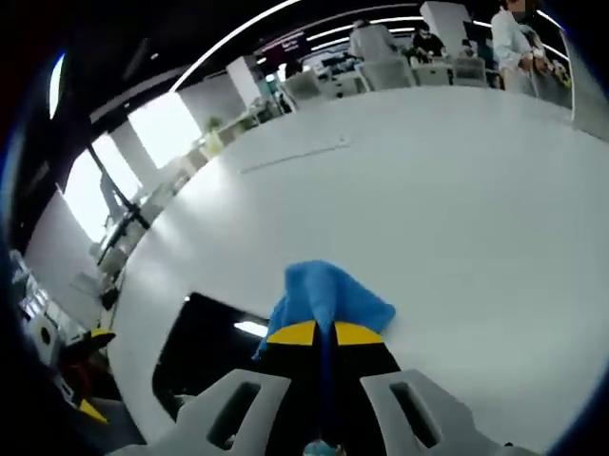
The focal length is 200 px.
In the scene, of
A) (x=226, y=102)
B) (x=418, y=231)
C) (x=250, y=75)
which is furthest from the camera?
(x=226, y=102)

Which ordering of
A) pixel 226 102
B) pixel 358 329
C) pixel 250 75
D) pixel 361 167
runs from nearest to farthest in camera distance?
pixel 358 329 < pixel 361 167 < pixel 250 75 < pixel 226 102

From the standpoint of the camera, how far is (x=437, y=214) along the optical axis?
0.176 meters

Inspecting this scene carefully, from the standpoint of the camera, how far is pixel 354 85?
1.857m

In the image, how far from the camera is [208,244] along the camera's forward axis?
29.5cm

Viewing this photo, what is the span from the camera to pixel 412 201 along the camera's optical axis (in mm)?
199

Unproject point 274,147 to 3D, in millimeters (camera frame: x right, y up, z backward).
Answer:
(-115, 240, -523)

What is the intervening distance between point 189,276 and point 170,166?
15.972 feet

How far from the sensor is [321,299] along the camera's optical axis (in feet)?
0.380

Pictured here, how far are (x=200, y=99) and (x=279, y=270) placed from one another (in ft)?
19.858

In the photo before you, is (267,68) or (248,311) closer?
(248,311)

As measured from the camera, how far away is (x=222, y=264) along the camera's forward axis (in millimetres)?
245

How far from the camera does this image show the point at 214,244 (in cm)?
28.7

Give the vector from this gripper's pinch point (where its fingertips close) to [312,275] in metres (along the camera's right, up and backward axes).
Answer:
(-0.013, 0.028, -0.002)

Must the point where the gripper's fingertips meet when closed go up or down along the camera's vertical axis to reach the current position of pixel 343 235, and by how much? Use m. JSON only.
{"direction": "up", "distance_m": 0.053}

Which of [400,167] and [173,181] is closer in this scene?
[400,167]

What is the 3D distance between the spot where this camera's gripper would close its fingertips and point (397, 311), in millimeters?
50

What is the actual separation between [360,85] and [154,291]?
2.610 metres

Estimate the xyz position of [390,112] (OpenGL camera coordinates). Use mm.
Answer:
(195, 313, -427)

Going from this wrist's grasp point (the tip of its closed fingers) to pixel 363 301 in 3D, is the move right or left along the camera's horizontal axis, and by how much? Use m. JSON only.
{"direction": "right", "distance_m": 0.019}

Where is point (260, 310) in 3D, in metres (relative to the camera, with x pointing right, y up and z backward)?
(-0.052, -0.073, -0.175)

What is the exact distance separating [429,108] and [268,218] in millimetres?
480

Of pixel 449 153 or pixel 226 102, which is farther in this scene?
pixel 226 102

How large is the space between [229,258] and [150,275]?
25.5 cm

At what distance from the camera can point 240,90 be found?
461.3 centimetres

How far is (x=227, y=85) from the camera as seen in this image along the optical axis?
441.0cm

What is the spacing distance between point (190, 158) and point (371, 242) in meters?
4.827
